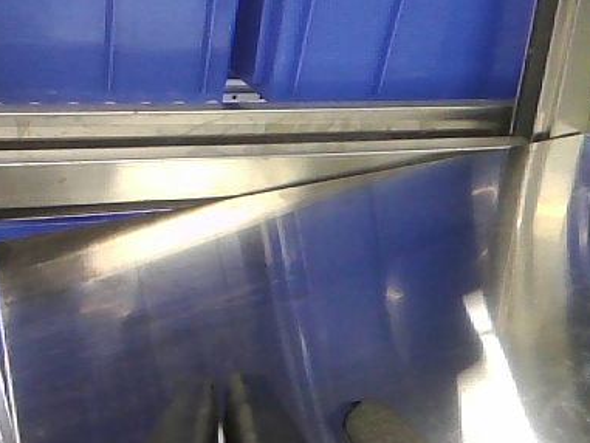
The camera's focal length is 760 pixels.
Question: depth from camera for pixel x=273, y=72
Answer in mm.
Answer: 768

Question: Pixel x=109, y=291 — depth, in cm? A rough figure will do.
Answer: 56

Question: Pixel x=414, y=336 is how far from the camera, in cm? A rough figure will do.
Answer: 53

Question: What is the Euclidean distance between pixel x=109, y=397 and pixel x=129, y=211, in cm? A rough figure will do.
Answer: 24

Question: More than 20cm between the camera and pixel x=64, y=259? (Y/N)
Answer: Y

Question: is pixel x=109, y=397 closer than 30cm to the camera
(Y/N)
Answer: N

